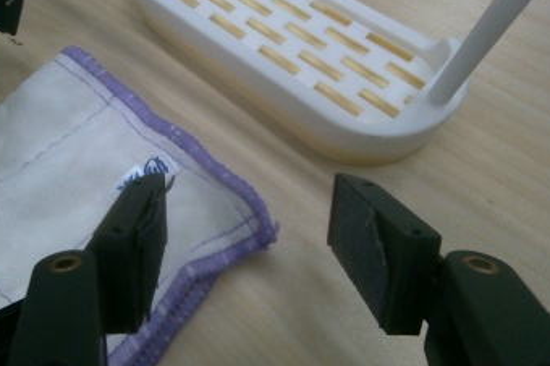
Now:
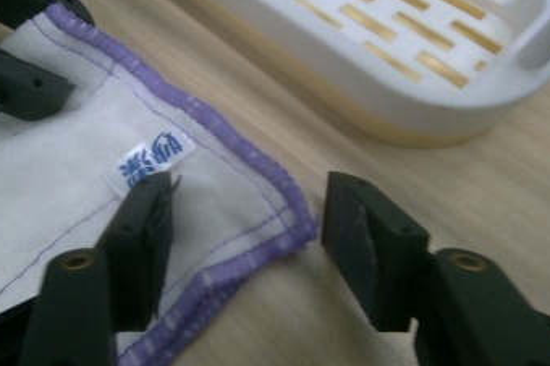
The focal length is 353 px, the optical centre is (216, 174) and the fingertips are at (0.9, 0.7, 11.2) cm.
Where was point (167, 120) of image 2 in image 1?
[155, 145]
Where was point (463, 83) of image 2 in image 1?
[395, 114]
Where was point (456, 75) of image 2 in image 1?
[390, 107]
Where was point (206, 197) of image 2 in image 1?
[189, 207]
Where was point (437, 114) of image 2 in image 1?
[370, 141]
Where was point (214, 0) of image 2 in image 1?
[196, 50]
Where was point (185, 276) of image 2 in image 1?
[172, 275]
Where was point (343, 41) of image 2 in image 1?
[297, 85]
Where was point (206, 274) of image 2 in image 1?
[189, 267]
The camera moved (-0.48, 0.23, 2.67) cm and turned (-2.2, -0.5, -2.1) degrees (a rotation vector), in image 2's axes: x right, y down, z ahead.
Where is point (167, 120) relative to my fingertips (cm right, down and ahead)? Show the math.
Match in image 1: (155, 145)
Lens distortion: small
Without the rotation = (155, 145) rotated by (2.2, 0.5, 2.1) degrees = (159, 129)
Parallax in y = 129 - 120 = 9 px, too small to triangulate
Estimated depth ≈ 9.9 cm
Right of the camera = (x - centre x) × depth / focal length = (167 - 216) × 9.9 / 353 = -1.4 cm
Down from the camera = (y - centre y) × depth / focal length = (120 - 174) × 9.9 / 353 = -1.5 cm
From the fingertips = (right, down, depth) - fingertips = (-1.4, -1.5, 9.9) - (0.9, 0.7, 11.2) = (-2.3, -2.2, -1.3) cm
Between the fingers? no
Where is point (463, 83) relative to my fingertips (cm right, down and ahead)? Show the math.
Match in image 1: (395, 114)
Lens distortion: small
Without the rotation = (395, 114) rotated by (2.2, 0.5, 2.1) degrees = (403, 106)
Parallax in x = 403 - 463 = -60 px
Pixels from centre = 403 - 216 = 187 px
Depth = (focal length × move right - pixels from centre × move ahead) / parallax = (353 × (-0.48) - 187 × 2.67) / (-60) = (-169.44 - 499.29) / (-60) = -668.73 / (-60) = 11.1 cm
Right of the camera = (x - centre x) × depth / focal length = (463 - 216) × 11.1 / 353 = 7.8 cm
Down from the camera = (y - centre y) × depth / focal length = (83 - 174) × 11.1 / 353 = -2.9 cm
From the fingertips = (right, down, depth) - fingertips = (7.8, -2.9, 11.1) - (0.9, 0.7, 11.2) = (6.9, -3.6, -0.1) cm
Between the fingers? no
